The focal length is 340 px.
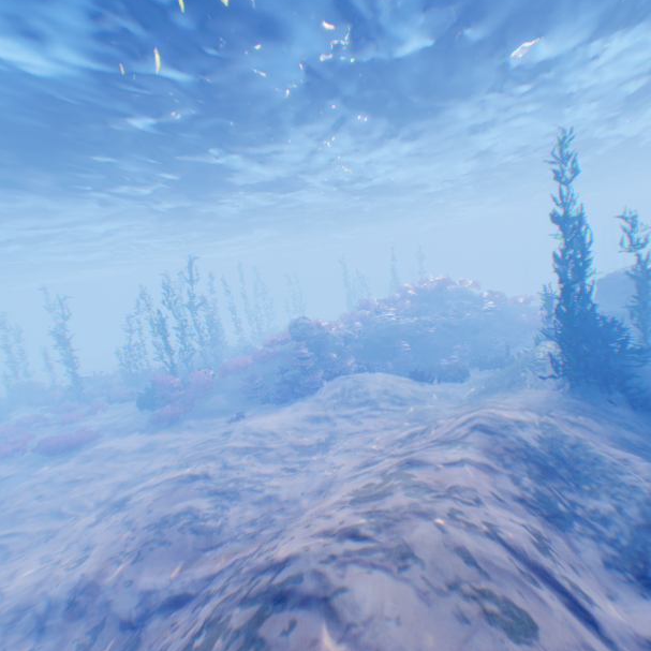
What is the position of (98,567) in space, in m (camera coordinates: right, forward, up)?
(-4.11, 6.15, -4.39)

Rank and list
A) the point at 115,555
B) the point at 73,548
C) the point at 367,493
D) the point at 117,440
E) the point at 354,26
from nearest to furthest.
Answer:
the point at 367,493
the point at 115,555
the point at 73,548
the point at 354,26
the point at 117,440

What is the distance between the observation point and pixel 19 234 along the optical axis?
26.6 meters

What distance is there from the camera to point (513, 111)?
1793cm

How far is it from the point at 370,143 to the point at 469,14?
9130 millimetres

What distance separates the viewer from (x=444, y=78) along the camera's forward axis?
45.1 feet

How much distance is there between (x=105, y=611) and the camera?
521cm

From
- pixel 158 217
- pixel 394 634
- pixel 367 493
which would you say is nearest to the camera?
pixel 394 634

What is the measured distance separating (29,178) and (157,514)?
1845 cm

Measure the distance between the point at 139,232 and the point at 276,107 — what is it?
2404cm

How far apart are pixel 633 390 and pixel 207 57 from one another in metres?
15.5

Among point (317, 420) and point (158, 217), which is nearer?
point (317, 420)

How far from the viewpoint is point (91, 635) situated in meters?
4.92

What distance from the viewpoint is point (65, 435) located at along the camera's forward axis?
605 inches

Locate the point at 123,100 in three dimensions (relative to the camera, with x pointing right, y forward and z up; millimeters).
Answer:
(-6937, 11873, 7738)

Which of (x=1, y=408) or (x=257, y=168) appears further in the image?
(x=1, y=408)

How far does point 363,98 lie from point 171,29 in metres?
7.75

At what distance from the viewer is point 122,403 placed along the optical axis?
21.3 m

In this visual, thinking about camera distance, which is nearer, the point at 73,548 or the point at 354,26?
the point at 73,548

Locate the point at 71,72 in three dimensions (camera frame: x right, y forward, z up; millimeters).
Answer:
(-7474, 10151, 7432)

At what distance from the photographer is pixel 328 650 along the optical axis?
7.08 feet

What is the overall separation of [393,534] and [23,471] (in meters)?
16.7

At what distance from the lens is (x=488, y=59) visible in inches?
507
